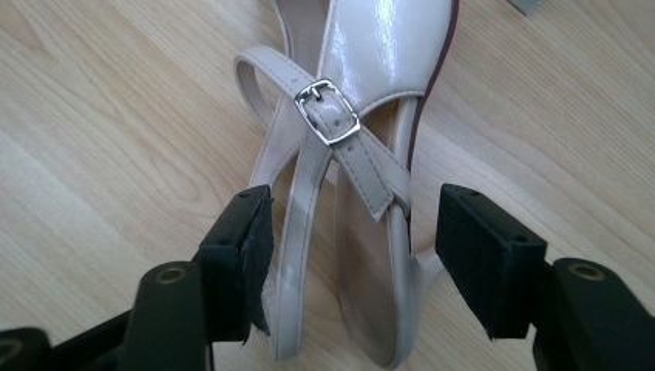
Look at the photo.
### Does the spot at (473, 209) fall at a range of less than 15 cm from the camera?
yes

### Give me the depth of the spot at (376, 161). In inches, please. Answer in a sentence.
From the viewpoint of this photo, the spot at (376, 161) is 3.9 in away.

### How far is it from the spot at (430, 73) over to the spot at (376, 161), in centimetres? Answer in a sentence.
The Euclidean distance from the spot at (430, 73) to the spot at (376, 161) measures 3.7 cm.

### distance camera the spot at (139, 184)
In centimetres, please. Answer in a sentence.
In camera coordinates, the spot at (139, 184) has a depth of 15.7 cm.

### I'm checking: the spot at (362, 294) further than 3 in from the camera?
yes

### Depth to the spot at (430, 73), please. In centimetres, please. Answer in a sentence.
Seen from the camera, the spot at (430, 73) lies at a depth of 10.9 cm.

